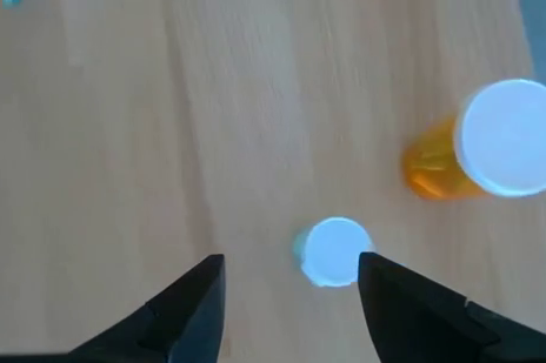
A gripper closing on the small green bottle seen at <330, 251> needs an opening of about 2.8 cm.
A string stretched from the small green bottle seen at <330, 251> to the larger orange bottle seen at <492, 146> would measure 7.2 cm.
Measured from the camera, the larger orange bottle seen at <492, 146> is 13.9 cm away.
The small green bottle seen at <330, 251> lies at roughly 14.1 cm from the camera.
